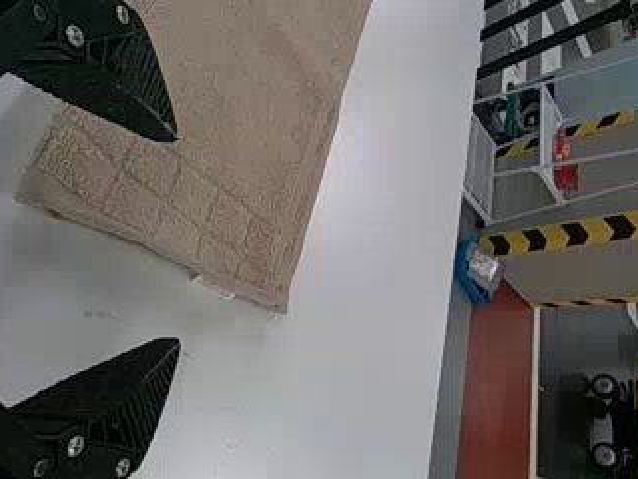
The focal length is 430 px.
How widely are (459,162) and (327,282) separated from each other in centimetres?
29.8

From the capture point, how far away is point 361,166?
15.72 inches

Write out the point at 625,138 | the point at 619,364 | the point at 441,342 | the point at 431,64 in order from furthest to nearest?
the point at 619,364 → the point at 625,138 → the point at 431,64 → the point at 441,342

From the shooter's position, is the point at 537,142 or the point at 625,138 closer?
the point at 625,138

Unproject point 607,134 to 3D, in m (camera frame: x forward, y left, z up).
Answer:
(2.133, -1.489, 0.542)

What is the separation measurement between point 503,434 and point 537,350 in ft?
2.46

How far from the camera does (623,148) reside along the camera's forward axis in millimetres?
2041

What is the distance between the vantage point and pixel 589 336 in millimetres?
3664

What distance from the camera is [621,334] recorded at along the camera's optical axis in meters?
4.52

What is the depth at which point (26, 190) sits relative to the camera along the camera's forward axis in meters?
0.21

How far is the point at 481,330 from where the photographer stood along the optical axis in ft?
7.48

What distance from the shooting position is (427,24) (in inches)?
21.37

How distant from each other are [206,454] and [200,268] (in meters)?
0.11

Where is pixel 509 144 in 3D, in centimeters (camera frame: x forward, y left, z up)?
(253.2, -114.7, 57.1)

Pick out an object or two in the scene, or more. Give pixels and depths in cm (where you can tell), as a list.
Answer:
- small white tag (214, 288): 27.4 cm
- gridded band (166, 204)

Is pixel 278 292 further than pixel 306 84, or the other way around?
pixel 306 84

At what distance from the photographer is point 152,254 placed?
0.25 m

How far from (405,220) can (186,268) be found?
0.24m
